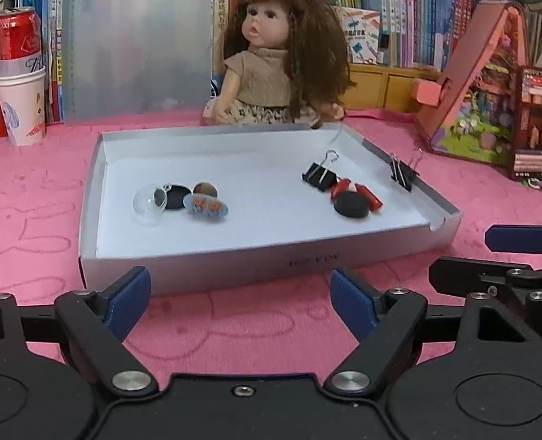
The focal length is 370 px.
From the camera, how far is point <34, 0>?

Around 14.9 inches

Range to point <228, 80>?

Around 18.5 inches

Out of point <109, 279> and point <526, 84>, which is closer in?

Point <109, 279>

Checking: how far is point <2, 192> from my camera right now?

Around 12.3 inches

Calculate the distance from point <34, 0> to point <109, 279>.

Around 17.6 inches

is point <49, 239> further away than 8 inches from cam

Yes

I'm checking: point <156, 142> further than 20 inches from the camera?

No

